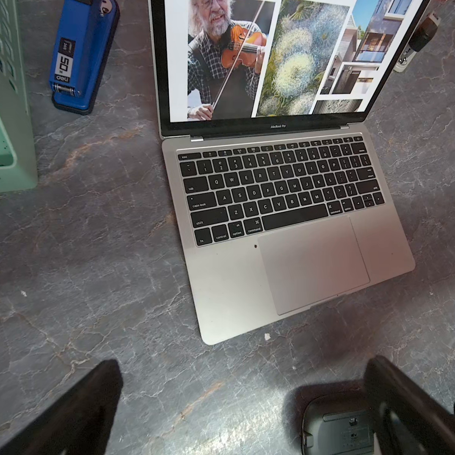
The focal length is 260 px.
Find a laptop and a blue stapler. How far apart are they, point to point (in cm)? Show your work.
Laptop: pixel (272, 73), depth ≈ 27.9 cm
Blue stapler: pixel (90, 18), depth ≈ 25.8 cm
Offset in the image plane ≈ 19.1 cm
Depth offset = 27.9 - 25.8 = 2.1 cm
Straight-line distance = sqrt(offset in the image plane^2 + depth offset^2) = sqrt(19.1^2 + 2.1^2) = 19.2 cm
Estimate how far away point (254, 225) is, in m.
0.297
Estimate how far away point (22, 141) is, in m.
0.229
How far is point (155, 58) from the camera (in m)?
0.227
